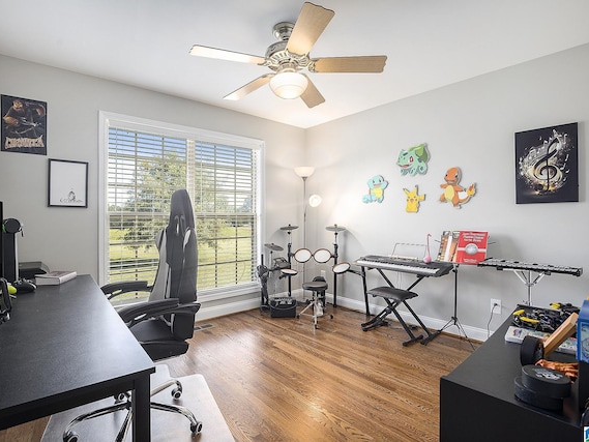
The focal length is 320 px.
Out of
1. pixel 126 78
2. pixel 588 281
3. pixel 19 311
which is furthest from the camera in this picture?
pixel 126 78

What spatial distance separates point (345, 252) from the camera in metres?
4.40

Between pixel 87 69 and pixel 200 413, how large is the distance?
9.92ft

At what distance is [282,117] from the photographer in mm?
4358

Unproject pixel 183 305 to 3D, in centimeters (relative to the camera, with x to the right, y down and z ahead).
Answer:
(-63, 48, 182)

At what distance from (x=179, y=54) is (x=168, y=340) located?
2237 millimetres

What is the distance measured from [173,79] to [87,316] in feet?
8.23

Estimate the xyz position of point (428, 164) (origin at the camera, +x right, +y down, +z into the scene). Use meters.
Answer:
(1.45, -0.62, 3.52)

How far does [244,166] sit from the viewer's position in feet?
14.0

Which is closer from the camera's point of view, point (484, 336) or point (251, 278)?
point (484, 336)

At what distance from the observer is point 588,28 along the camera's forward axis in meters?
2.34

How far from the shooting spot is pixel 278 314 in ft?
12.8

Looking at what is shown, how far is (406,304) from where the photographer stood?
3309mm

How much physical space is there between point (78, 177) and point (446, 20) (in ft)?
10.8

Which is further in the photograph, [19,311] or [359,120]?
[359,120]

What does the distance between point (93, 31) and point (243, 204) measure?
94.4 inches

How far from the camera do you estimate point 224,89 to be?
3392mm

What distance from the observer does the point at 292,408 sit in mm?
2082

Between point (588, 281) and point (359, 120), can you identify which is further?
point (359, 120)

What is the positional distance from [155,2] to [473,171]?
303 cm

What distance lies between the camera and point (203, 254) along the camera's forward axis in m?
3.90

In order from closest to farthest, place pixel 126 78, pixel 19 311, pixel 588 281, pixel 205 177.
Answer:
pixel 19 311
pixel 588 281
pixel 126 78
pixel 205 177

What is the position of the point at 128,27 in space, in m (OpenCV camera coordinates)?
(-1.18, -1.38, 2.28)
